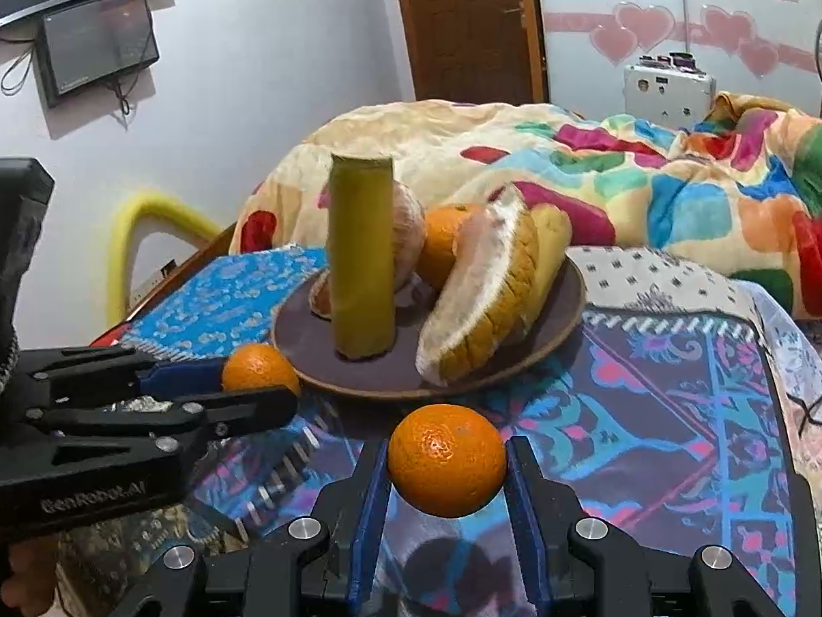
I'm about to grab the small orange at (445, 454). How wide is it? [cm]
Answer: 3.1
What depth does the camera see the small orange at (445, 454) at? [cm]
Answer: 10.0
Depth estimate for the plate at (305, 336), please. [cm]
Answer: 25.4
